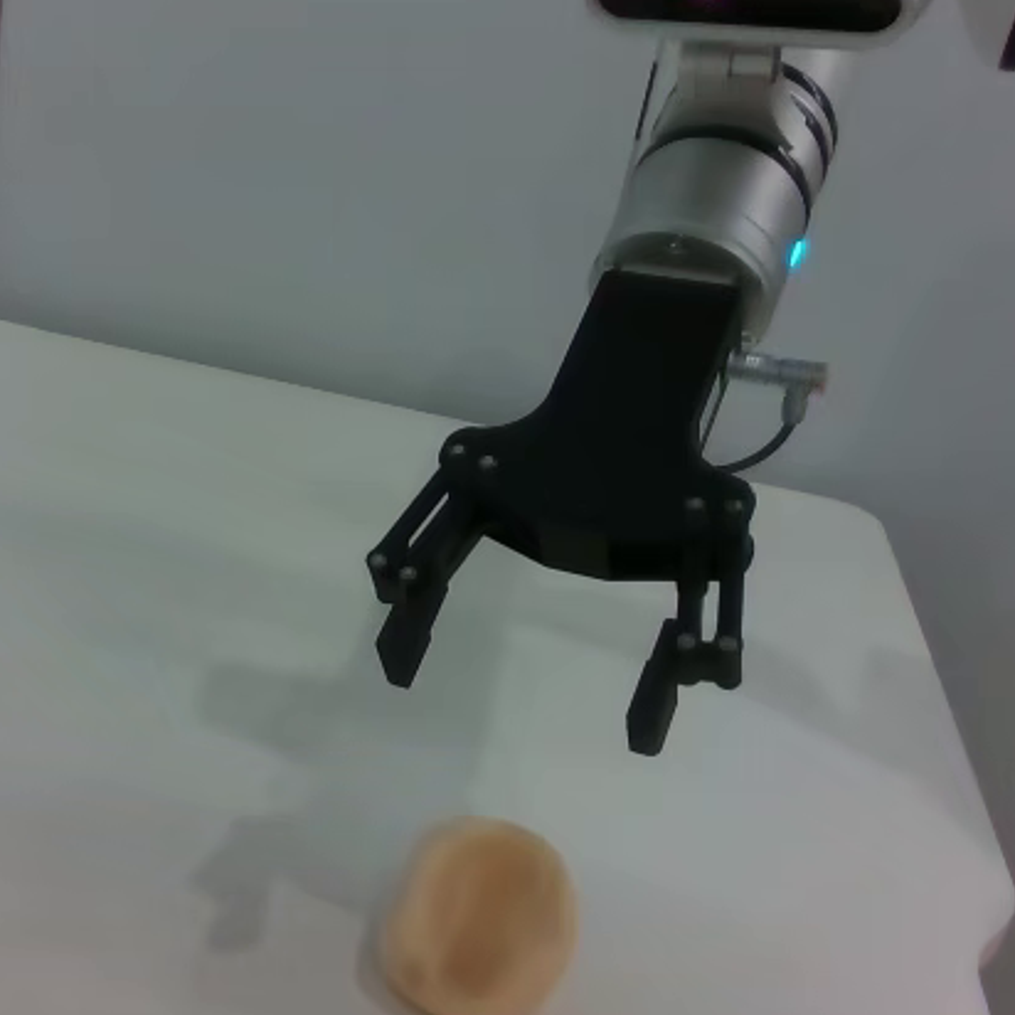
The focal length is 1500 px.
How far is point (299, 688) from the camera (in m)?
0.601
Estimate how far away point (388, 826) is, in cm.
52.7
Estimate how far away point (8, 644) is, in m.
0.599
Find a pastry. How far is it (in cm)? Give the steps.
Position in the image: (479, 922)
Edges: (423, 1013), (535, 833)
Size in pixels = √((535 − 423)² + (1013 − 833)²) = 212 px
Real size ≈ 6.6 cm
Distance = focal length × real size / size in pixels = 1500 × 6.6 / 212 = 46.7 cm
